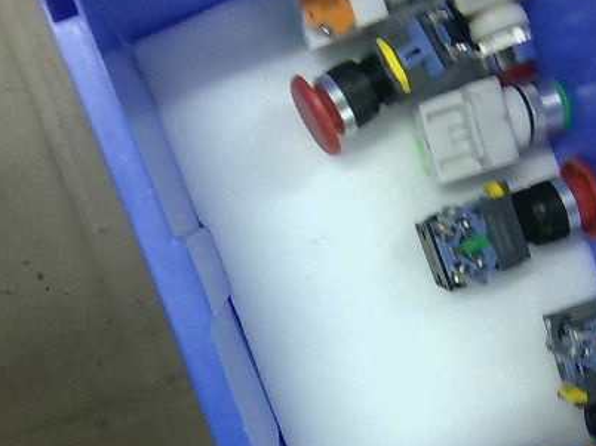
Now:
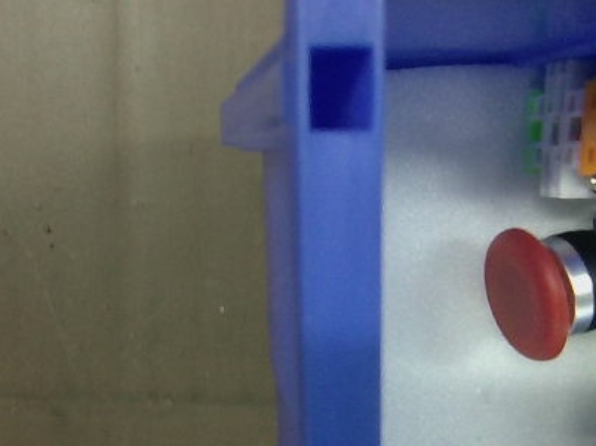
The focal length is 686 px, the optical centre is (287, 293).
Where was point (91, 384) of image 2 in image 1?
[117, 389]
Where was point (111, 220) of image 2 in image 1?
[85, 250]
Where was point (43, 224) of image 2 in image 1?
[34, 274]
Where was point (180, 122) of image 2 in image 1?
hidden
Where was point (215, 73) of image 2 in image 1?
hidden
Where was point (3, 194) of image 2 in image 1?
out of view
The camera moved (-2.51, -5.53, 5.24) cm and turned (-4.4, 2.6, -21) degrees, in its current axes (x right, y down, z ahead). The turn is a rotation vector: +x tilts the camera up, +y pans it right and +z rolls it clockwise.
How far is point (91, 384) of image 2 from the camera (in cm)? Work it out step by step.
In image 1: (117, 389)
Lens distortion: small
Corrected for the turn = (117, 389) rotated by (4.4, -2.6, 21) degrees = (71, 264)
Shift in y = 264 - 384 = -120 px
Pixels from centre = 264 - 293 = -29 px
Depth = (focal length * move down - pixels from centre * move ahead) / shift = (686 * (-5.53) - (-29) * 5.24) / (-120) = (-3793.58 - (-151.96)) / (-120) = -3641.62 / (-120) = 30.3 cm
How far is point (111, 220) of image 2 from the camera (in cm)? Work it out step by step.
In image 1: (85, 250)
Lens distortion: small
Corrected for the turn = (85, 250) rotated by (4.4, -2.6, 21) degrees = (88, 120)
Shift in y = 120 - 220 = -100 px
Pixels from centre = 120 - 293 = -173 px
Depth = (focal length * move down - pixels from centre * move ahead) / shift = (686 * (-5.53) - (-173) * 5.24) / (-100) = (-3793.58 - (-906.52)) / (-100) = -2887.06 / (-100) = 28.9 cm
